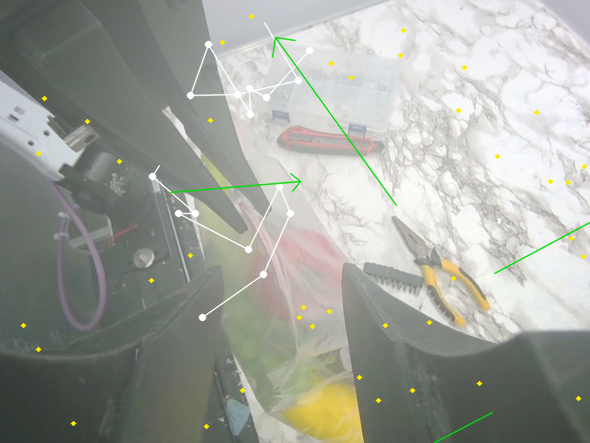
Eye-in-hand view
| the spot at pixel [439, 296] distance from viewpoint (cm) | 44.9 |
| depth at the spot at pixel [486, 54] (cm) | 60.9 |
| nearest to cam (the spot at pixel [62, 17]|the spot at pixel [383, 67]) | spot at pixel [62, 17] |
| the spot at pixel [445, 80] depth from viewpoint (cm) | 59.4 |
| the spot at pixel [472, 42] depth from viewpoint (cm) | 62.1 |
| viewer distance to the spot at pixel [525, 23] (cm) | 63.0 |
